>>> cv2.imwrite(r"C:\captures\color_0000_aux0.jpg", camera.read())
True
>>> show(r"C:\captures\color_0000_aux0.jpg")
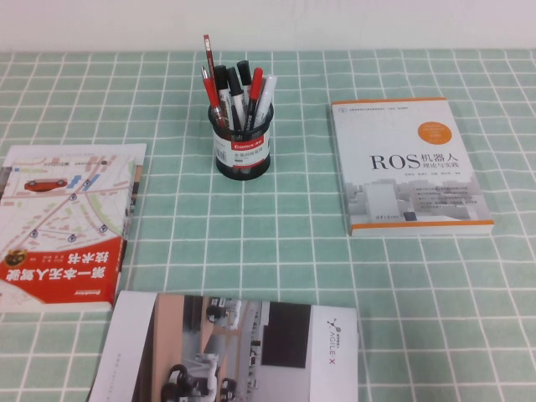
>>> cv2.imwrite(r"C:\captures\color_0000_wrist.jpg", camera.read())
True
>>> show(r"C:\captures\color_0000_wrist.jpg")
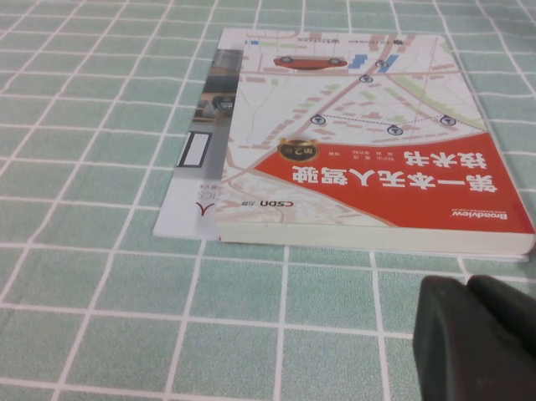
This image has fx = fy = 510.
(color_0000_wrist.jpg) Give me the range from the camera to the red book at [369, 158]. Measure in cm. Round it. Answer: around 34 centimetres
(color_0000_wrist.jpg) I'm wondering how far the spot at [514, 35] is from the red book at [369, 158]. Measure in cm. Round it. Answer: around 28 centimetres
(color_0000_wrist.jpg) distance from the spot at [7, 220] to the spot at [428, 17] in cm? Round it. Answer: around 44 centimetres
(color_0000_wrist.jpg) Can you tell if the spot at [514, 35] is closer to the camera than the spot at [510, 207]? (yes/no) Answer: no
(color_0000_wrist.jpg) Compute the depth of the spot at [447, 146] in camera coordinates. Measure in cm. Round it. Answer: around 34 centimetres
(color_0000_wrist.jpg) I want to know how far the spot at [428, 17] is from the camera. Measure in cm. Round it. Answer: around 54 centimetres
